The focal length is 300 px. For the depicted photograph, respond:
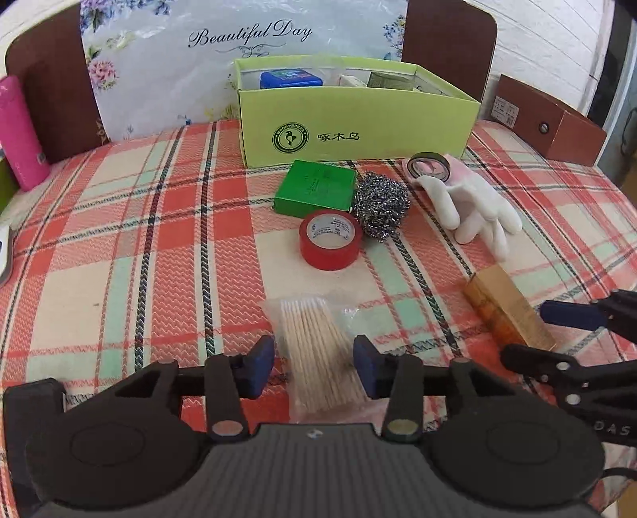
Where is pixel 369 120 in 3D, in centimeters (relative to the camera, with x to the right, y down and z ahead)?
(5.7, -15.3, 27.5)

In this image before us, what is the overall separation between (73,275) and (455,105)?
42.2 centimetres

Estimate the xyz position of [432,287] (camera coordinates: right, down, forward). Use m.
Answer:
(0.089, 0.013, 0.211)

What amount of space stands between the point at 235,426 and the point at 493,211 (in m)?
0.25

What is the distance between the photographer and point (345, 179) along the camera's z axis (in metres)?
0.25

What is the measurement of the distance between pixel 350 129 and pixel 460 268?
0.17 metres

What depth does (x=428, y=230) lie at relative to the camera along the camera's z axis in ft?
0.82

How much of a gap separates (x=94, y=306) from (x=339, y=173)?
236mm

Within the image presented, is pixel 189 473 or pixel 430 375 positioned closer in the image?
pixel 189 473

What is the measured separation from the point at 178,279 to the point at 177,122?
313 mm

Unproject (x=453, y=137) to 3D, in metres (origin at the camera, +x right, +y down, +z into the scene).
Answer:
(0.172, -0.164, 0.311)

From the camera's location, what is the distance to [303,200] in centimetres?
23.6

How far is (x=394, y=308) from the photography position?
197mm

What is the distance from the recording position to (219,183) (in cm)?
27.3

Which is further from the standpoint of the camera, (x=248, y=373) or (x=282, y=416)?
(x=282, y=416)

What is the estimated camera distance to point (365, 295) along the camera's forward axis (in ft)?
0.67

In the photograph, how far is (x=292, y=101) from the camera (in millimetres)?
241

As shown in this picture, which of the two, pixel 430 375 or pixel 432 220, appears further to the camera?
pixel 432 220

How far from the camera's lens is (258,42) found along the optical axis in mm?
320

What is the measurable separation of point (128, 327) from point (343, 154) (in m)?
0.27

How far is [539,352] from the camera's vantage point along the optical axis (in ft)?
0.43

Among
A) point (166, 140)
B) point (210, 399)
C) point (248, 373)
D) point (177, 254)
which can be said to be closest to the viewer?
point (210, 399)

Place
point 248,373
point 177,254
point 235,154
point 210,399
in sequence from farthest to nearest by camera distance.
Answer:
point 235,154 > point 177,254 > point 248,373 > point 210,399
